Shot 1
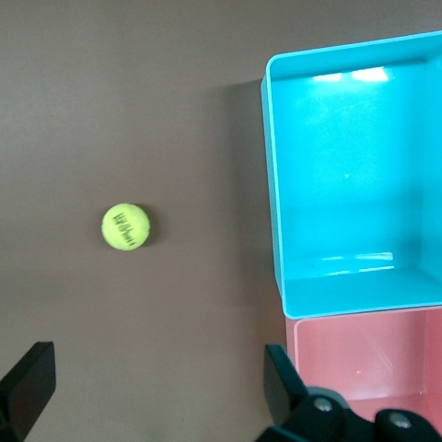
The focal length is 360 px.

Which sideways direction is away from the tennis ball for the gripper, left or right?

right

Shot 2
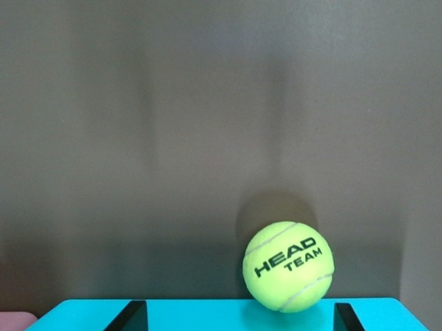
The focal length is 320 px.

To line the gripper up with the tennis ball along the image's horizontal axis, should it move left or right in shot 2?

right

